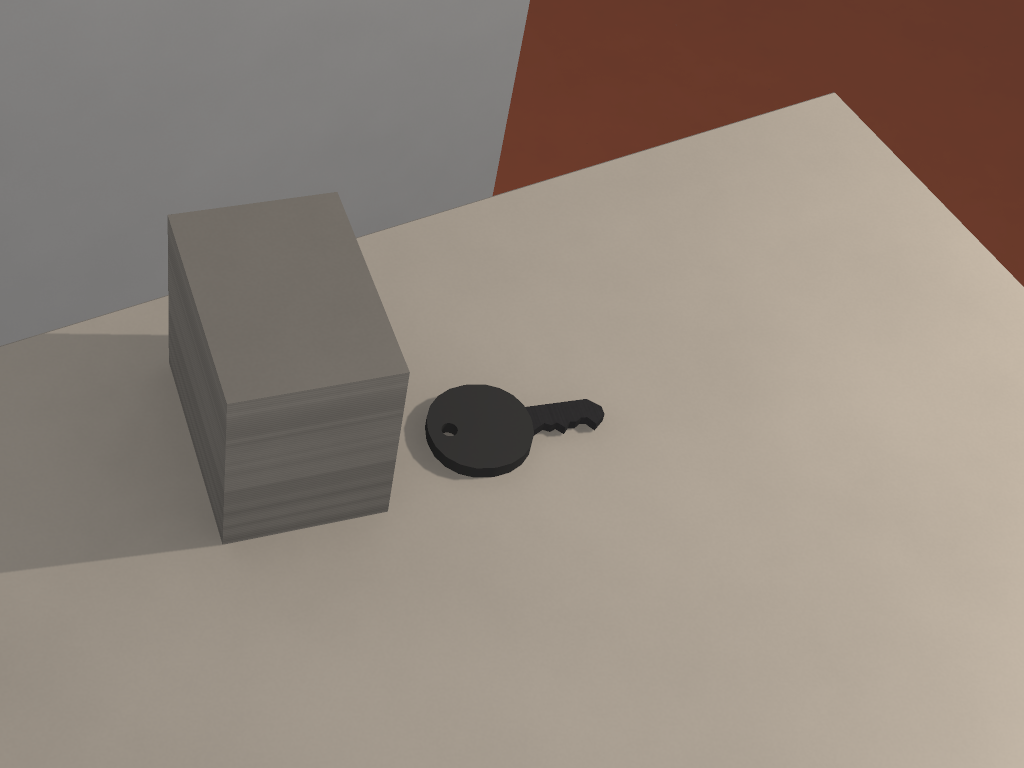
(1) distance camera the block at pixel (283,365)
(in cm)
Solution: ~35.0 cm
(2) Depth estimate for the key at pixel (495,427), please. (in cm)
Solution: ~40.7 cm
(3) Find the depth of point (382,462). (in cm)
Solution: ~37.5 cm
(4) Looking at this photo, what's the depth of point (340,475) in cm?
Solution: ~37.4 cm
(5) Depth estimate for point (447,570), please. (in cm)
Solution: ~38.3 cm
